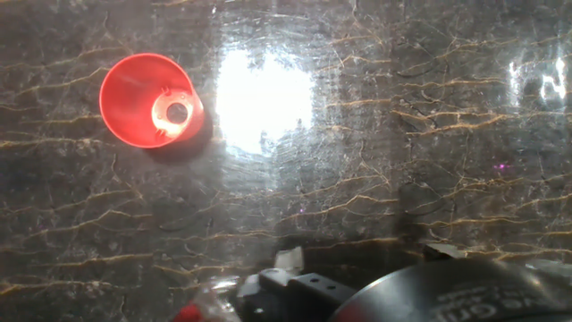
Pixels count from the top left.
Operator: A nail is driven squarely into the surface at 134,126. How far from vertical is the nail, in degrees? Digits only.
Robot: 84
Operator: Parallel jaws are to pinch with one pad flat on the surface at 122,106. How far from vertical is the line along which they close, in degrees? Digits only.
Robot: 85
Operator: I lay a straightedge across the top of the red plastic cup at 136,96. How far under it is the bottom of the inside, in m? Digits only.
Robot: 0.091
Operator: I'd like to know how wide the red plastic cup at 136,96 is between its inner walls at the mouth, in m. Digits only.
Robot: 0.067
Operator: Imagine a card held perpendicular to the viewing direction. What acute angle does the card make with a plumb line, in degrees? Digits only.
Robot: 89
